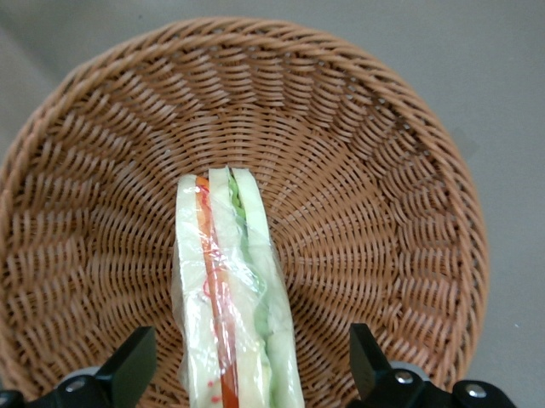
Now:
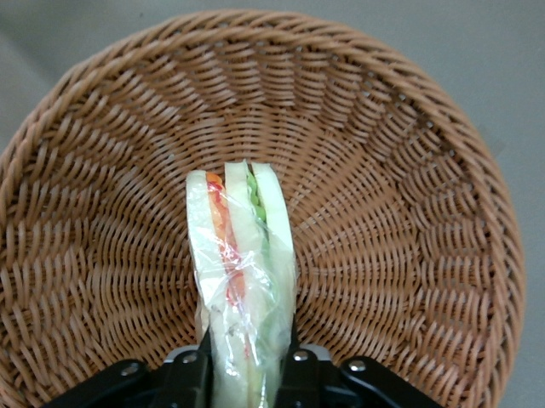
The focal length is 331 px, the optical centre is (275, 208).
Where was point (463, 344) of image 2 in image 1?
[434, 328]
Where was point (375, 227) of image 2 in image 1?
[356, 220]
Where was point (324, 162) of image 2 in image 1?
[310, 159]
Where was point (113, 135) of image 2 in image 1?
[113, 131]
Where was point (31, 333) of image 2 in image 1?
[35, 315]
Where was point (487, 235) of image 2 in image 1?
[456, 228]
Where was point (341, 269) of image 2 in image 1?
[325, 258]
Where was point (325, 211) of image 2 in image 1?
[311, 205]
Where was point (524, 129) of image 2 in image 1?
[496, 132]
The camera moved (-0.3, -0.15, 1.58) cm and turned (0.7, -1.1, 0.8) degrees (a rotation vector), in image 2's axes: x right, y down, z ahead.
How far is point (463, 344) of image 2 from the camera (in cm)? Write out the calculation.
In image 1: (434, 328)
Lens distortion: small
Corrected for the turn = (434, 328) rotated by (-0.7, 1.1, -0.8) degrees = (444, 331)
Disparity in x = 444 - 463 = -19 px
Pixels from centre = 444 - 275 = 169 px
Depth = (focal length × move right - pixels from centre × move ahead) / disparity = (331 × (-0.3) - 169 × 1.58) / (-19) = (-99.3 - 267.02) / (-19) = -366.32 / (-19) = 19.3 cm
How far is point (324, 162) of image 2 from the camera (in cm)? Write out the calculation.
In image 1: (310, 159)
Lens distortion: small
Corrected for the turn = (310, 159) rotated by (-0.7, 1.1, -0.8) degrees = (316, 162)
Disparity in x = 316 - 324 = -8 px, too small to triangulate
Depth by eye ≈ 21.7 cm
